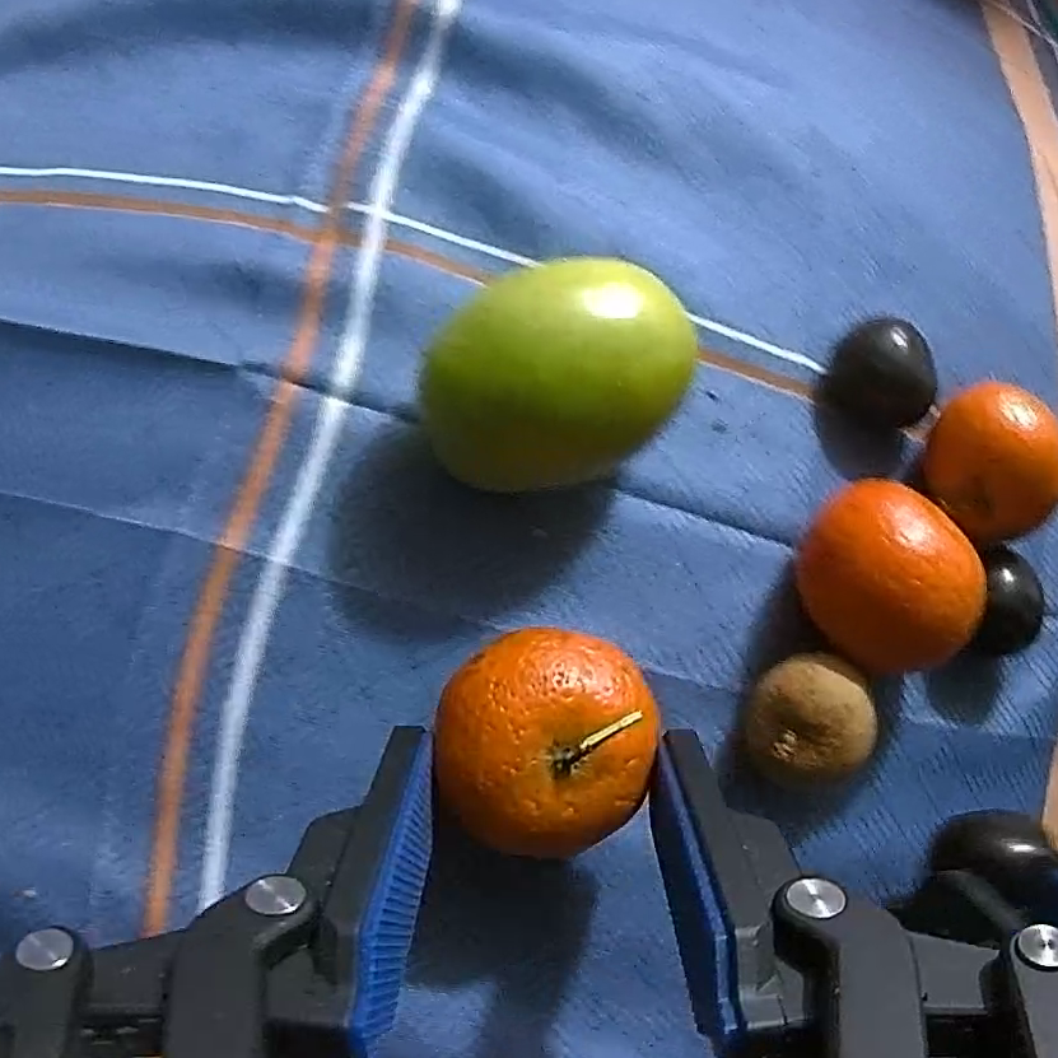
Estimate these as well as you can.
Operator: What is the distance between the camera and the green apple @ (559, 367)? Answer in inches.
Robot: 4.8
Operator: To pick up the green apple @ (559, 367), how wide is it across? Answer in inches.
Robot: 2.0
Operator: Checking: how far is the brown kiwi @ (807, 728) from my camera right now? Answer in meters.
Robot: 0.134
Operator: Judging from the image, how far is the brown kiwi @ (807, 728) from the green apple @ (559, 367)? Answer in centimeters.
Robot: 7.8
